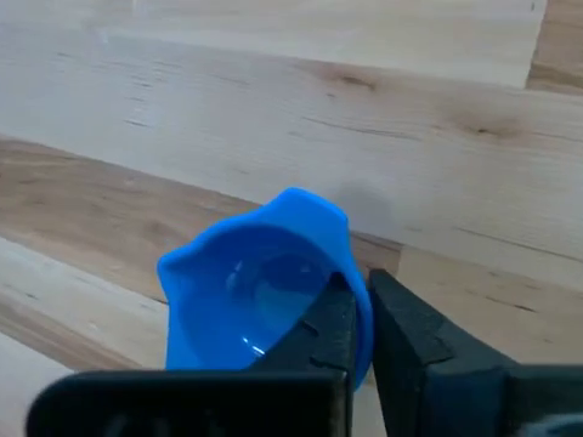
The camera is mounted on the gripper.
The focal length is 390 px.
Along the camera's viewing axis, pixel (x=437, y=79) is 96 mm out.
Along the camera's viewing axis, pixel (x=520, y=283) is 92 mm out.
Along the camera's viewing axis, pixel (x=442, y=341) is 64 mm out.
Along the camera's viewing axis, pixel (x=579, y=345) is 88 mm out.
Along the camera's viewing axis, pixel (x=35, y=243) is 170 mm out.
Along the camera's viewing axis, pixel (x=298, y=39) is 111 mm out.
